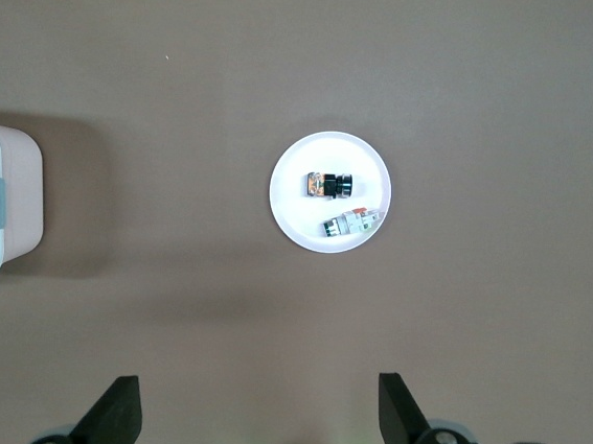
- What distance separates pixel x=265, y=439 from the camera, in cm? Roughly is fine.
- approximately 69 cm
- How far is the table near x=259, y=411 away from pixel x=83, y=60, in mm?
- approximately 633 mm
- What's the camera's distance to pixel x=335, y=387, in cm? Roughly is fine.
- approximately 68 cm
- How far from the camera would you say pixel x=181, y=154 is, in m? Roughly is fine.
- approximately 0.63 m
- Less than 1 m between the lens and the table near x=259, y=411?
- yep
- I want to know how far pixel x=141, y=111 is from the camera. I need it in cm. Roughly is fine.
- approximately 62 cm
